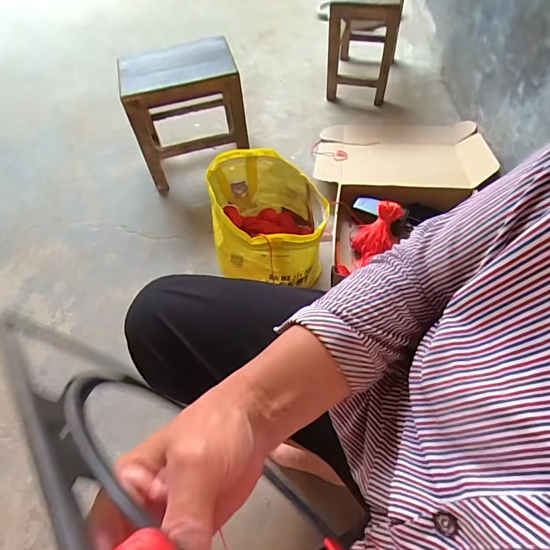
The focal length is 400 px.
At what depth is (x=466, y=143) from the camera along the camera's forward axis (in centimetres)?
105.7

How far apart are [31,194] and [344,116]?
3.039 ft

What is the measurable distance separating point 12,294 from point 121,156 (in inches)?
19.52

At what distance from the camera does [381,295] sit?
1.076 ft

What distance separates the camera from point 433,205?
3.291ft

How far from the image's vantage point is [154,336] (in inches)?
18.87

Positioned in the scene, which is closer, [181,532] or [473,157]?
[181,532]

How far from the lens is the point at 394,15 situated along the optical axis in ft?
3.672

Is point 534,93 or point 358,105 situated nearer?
point 534,93

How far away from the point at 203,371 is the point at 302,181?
1.530 feet

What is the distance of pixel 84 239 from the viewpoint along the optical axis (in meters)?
1.024

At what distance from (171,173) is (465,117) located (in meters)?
0.800

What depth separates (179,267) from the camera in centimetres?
97.6

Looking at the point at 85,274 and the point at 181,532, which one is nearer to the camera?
the point at 181,532

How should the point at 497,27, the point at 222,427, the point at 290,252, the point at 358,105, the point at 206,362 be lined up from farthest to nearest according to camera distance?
the point at 358,105 → the point at 497,27 → the point at 290,252 → the point at 206,362 → the point at 222,427

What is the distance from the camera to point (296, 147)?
1.177 m

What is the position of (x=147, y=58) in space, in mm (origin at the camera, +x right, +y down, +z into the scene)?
(-315, -535, 974)

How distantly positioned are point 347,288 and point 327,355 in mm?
67

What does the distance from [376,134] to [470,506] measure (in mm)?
1012

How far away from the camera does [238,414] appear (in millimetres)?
241

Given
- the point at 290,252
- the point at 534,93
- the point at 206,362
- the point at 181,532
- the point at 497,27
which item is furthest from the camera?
the point at 497,27

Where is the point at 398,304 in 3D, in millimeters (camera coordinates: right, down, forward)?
(102, 24, 328)

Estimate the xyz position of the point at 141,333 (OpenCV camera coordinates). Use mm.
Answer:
(-165, 72, 489)
